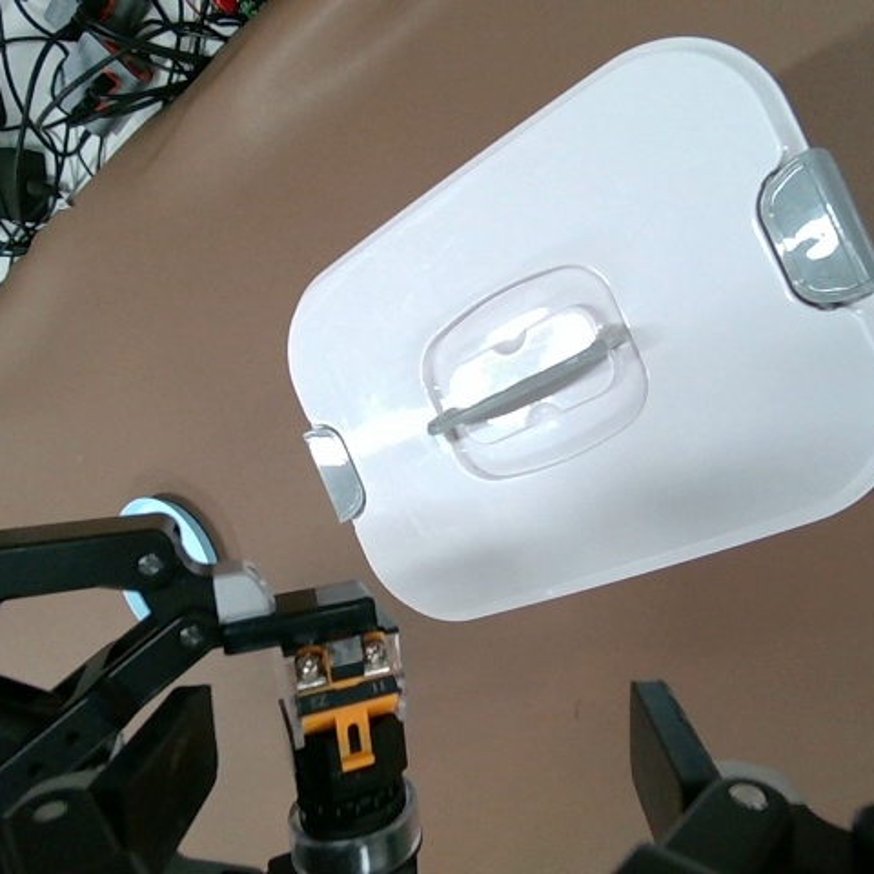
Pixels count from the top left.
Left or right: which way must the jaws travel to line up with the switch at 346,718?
Left.

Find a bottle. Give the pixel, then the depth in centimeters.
Not visible.

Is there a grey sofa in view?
No.

